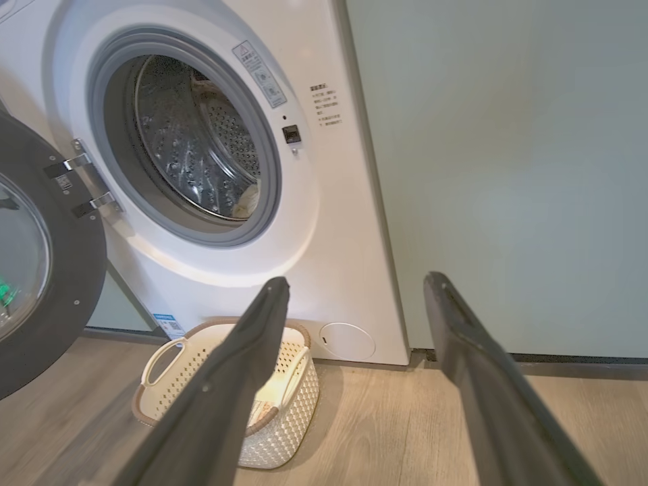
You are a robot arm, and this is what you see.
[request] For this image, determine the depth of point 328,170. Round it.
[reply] 42 cm
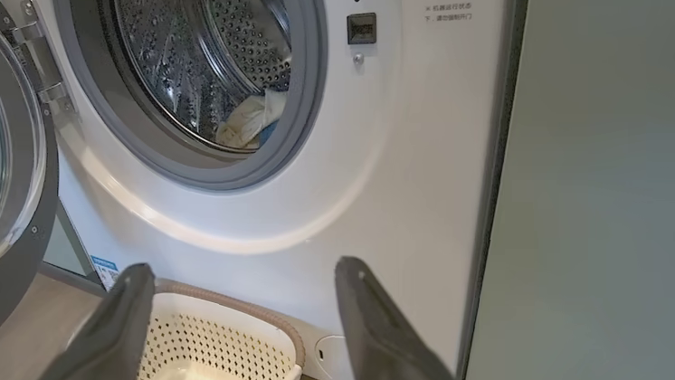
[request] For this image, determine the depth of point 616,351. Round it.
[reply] 39 cm
